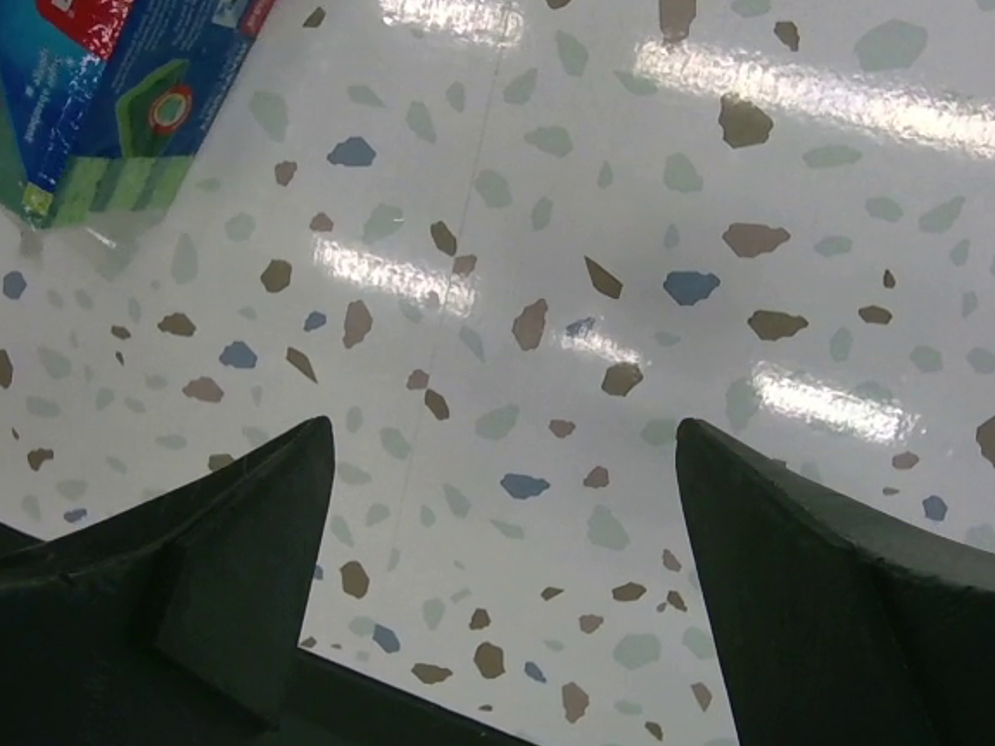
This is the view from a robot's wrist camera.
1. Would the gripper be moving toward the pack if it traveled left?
Yes
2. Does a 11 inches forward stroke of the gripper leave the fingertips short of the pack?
No
